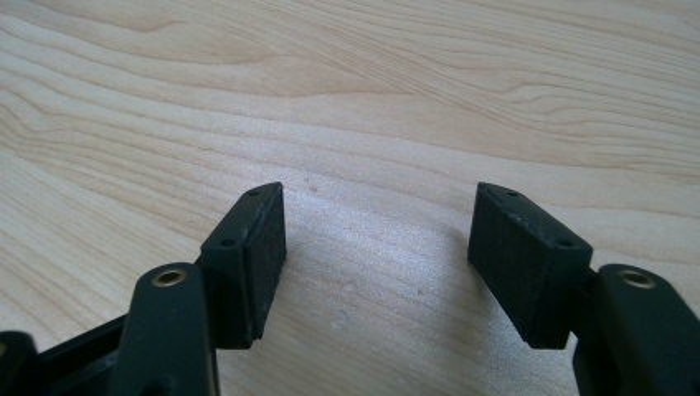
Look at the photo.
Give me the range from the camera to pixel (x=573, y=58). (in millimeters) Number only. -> 153
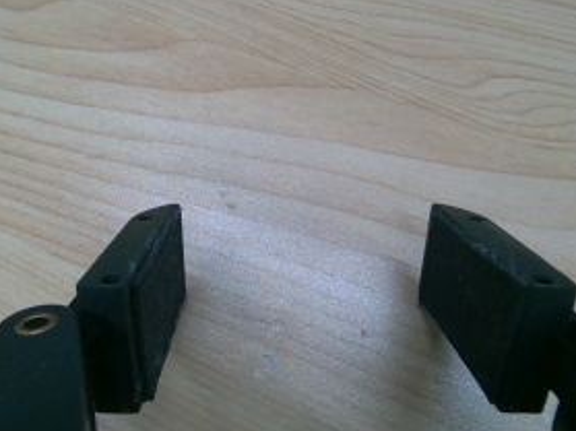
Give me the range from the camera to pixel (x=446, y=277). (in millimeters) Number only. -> 89
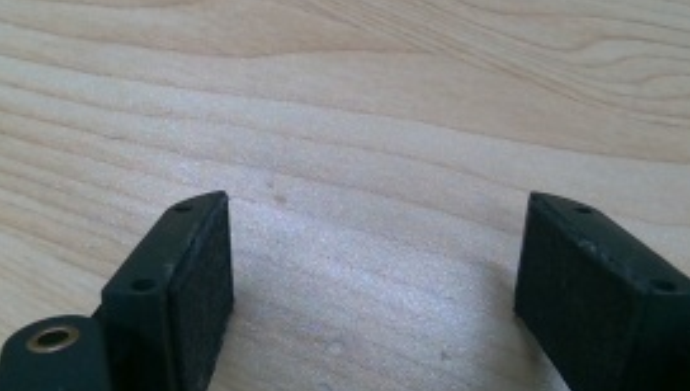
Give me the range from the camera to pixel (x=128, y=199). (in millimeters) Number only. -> 125
